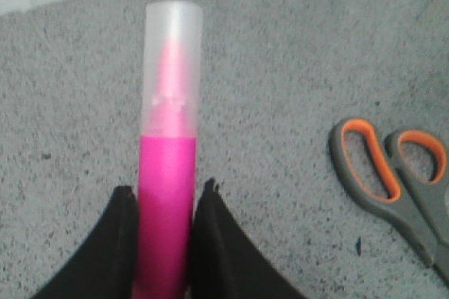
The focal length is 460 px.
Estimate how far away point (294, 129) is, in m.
0.335
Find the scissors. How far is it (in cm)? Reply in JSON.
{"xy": [414, 207], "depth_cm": 28.3}
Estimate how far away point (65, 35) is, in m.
0.395
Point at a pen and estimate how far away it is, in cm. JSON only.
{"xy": [172, 32], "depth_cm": 10.6}
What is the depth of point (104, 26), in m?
0.408
